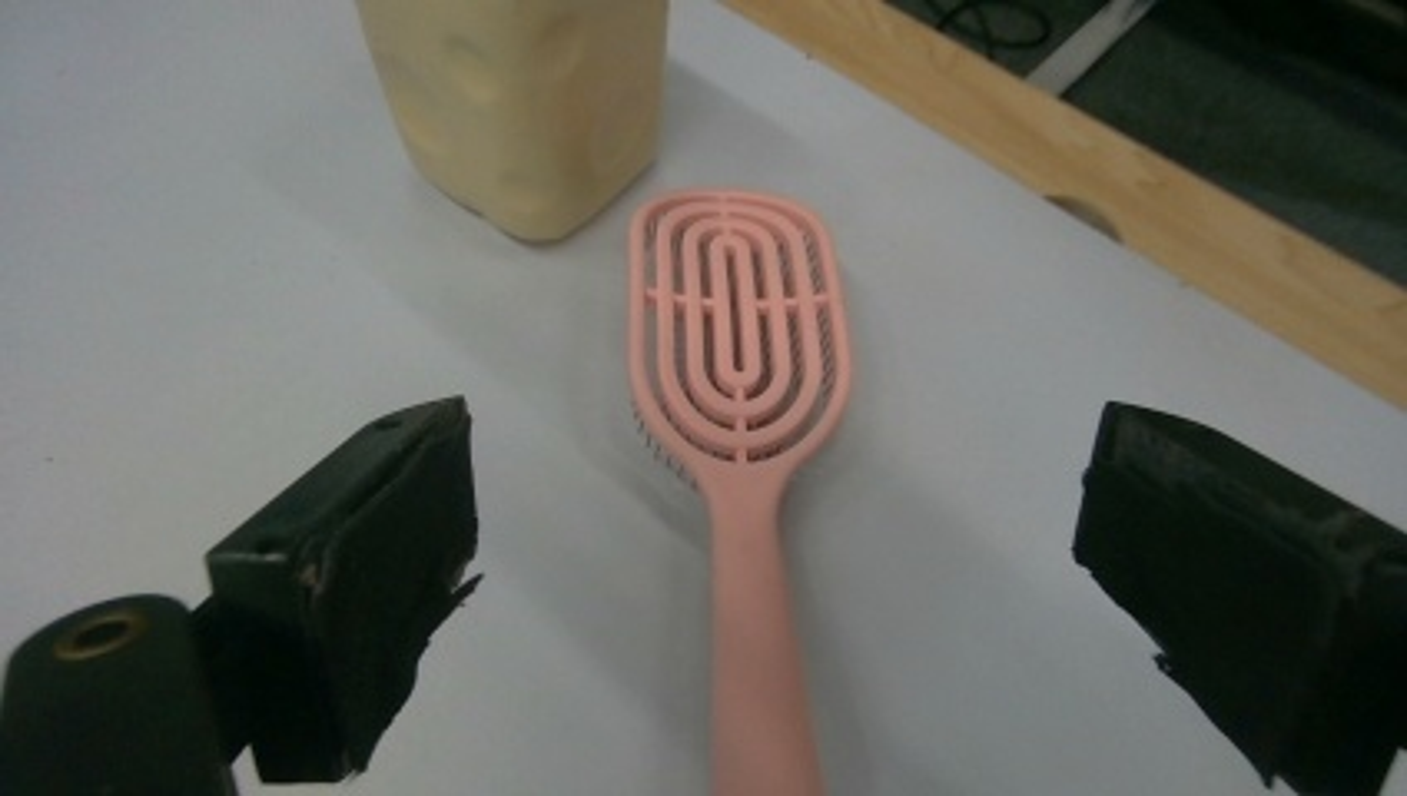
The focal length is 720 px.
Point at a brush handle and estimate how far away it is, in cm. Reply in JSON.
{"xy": [764, 741], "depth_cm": 18.0}
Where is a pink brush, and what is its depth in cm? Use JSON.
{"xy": [741, 346], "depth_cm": 23.5}
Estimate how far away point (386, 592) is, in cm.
7.1
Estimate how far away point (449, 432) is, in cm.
8.3
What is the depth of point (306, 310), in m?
0.26
